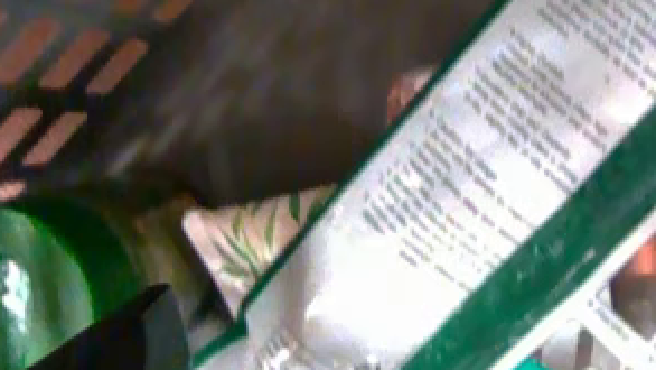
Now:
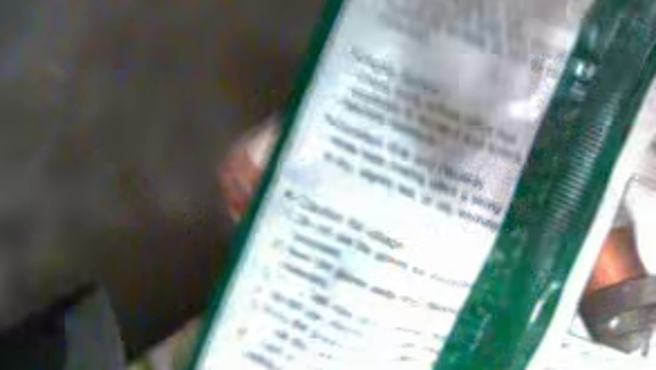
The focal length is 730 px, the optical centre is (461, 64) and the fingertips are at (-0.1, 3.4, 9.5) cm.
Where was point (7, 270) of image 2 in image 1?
[225, 107]
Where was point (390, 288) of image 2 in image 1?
[477, 205]
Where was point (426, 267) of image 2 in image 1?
[507, 200]
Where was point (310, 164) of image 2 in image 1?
[453, 97]
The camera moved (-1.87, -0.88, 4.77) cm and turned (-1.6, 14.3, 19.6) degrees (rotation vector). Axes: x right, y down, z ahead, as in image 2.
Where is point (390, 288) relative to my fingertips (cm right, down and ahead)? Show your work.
In image 1: (477, 205)
Lens distortion: small
With the camera's turn undone = (477, 205) rotated by (1.6, -14.3, -19.6) degrees = (340, 204)
Parallax in y = 204 − 288 = -84 px
Pixels from centre = 204 − 64 = 140 px
Depth = (focal length × move down − pixels from centre × move ahead) / parallax = (730 × (-0.88) − 140 × 4.77) / (-84) = (-642.4 − 667.8) / (-84) = -1310.2 / (-84) = 15.6 cm
Right of the camera = (x − centre x) × depth / focal length = (390 − 461) × 15.6 / 730 = -1.5 cm
Down from the camera = (y − centre y) × depth / focal length = (288 − 64) × 15.6 / 730 = 4.8 cm
Offset = (right, down, depth) − fingertips = (-1.5, 4.8, 15.6) − (-0.1, 3.4, 9.5) = (-1.4, 1.4, 6.1) cm
If I closed now, would that point be between the fingertips? no
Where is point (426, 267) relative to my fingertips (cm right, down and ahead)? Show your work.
In image 1: (507, 200)
Lens distortion: small
With the camera's turn undone = (507, 200) rotated by (1.6, -14.3, -19.6) degrees = (367, 188)
Parallax in y = 188 − 267 = -79 px
Pixels from centre = 188 − 64 = 124 px
Depth = (focal length × move down − pixels from centre × move ahead) / parallax = (730 × (-0.88) − 124 × 4.77) / (-79) = (-642.4 − 591.48) / (-79) = -1233.88 / (-79) = 15.6 cm
Right of the camera = (x − centre x) × depth / focal length = (426 − 461) × 15.6 / 730 = -0.7 cm
Down from the camera = (y − centre y) × depth / focal length = (267 − 64) × 15.6 / 730 = 4.3 cm
Offset = (right, down, depth) − fingertips = (-0.7, 4.3, 15.6) − (-0.1, 3.4, 9.5) = (-0.6, 0.9, 6.1) cm
If I closed now, would that point be between the fingertips? no
